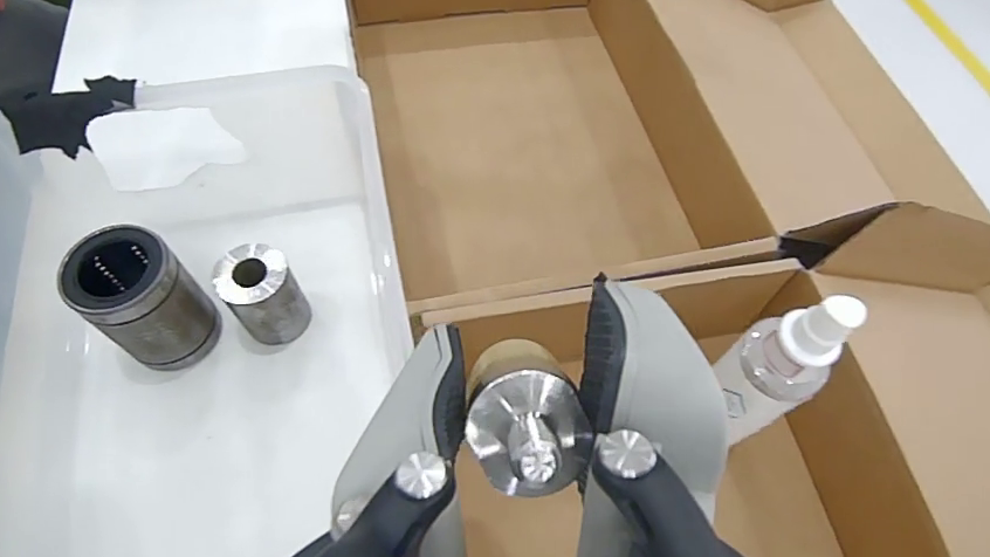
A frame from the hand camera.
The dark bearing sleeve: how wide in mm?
I'd estimate 49 mm.

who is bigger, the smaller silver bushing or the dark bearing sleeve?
The dark bearing sleeve is bigger.

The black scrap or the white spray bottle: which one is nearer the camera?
The white spray bottle is in front.

